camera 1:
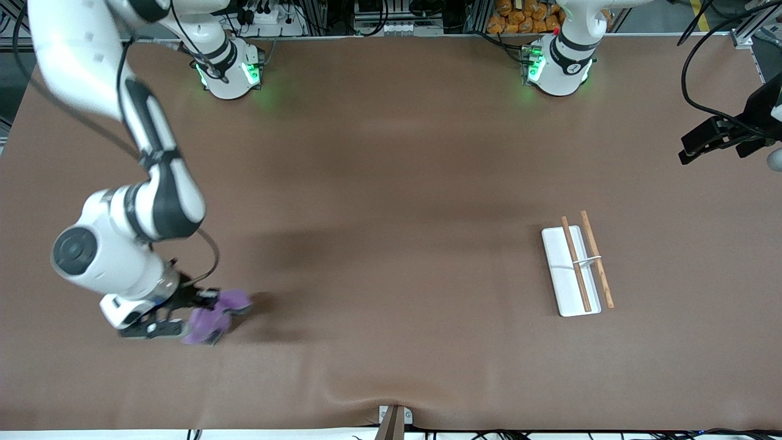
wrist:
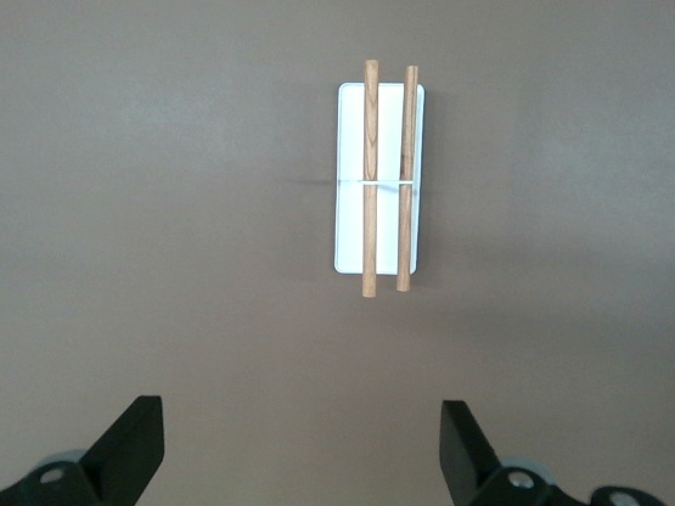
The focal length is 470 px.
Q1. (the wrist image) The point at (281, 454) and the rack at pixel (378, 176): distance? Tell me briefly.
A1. Approximately 15.8 inches.

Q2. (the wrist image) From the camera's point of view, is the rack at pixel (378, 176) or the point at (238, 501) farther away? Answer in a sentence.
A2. I'd go with the point at (238, 501).

